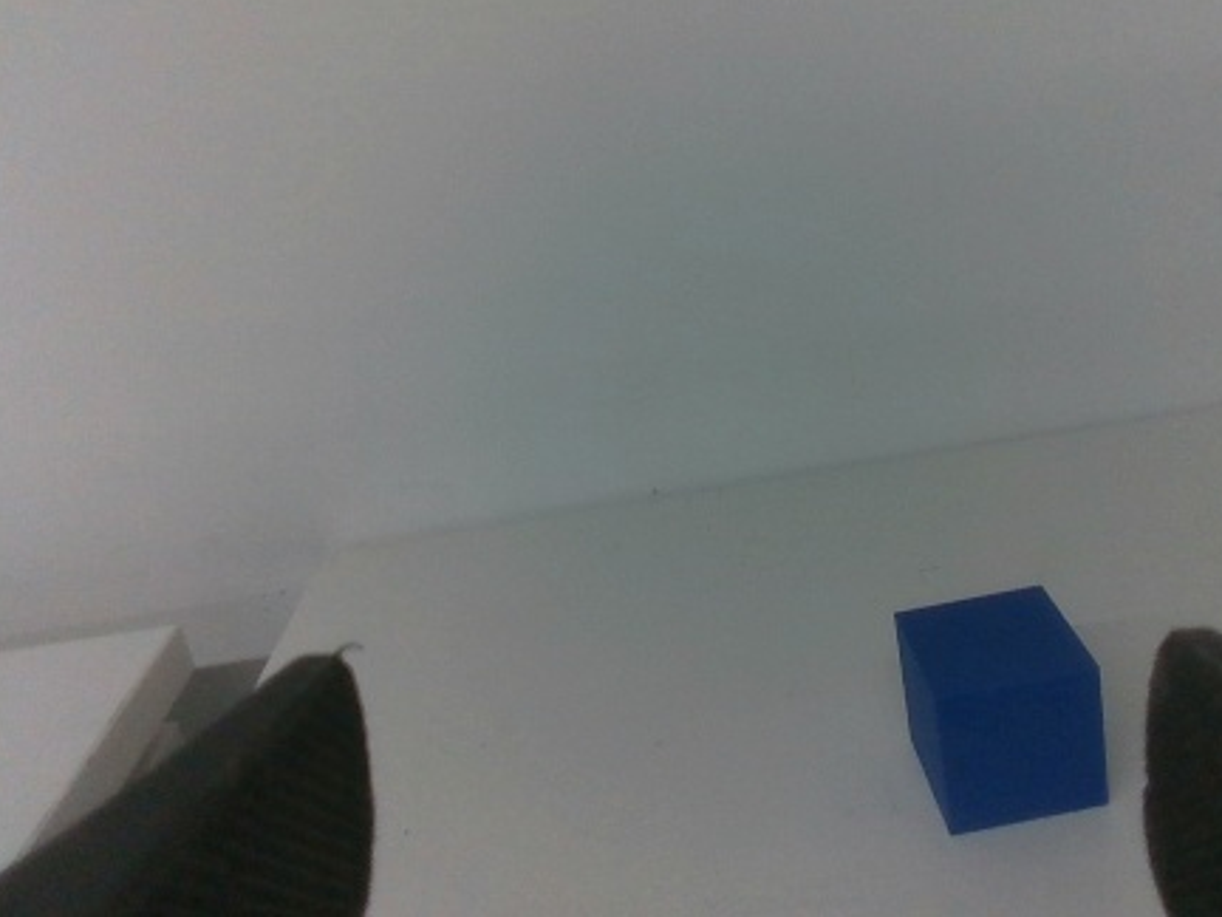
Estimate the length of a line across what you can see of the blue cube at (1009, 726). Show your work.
Actual size ~ 6.9 cm
Endpoints: (984, 595), (1027, 820)
Apparent size = sqrt((1027 - 984)**2 + (820 - 595)**2) = 229 px
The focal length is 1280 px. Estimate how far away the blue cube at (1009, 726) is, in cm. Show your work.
Depth = focal length * actual size / apparent size = 1280 * 6.9 / 229 = 38.6 cm
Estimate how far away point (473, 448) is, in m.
0.643
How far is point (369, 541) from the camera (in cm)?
66.1
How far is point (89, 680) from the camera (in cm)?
55.7
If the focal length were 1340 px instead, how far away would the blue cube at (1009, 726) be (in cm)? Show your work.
Depth = focal length * actual size / apparent size = 1340 * 6.9 / 229 = 40.4 cm
